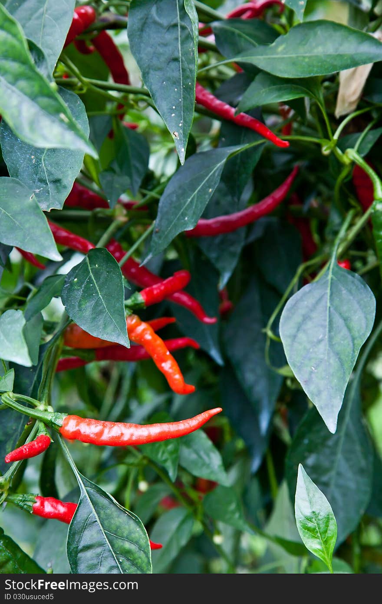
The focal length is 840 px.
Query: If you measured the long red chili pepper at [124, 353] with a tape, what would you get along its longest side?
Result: I'd say 2.9 inches.
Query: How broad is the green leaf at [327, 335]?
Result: About 1.5 inches across.
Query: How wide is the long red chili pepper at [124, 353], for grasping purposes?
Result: About 0.3 inches across.
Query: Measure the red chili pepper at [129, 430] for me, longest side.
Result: It's 2.7 inches long.
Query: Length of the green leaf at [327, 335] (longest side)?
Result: Around 3.0 inches, longest side.
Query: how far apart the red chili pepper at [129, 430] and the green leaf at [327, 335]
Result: 3.9 inches
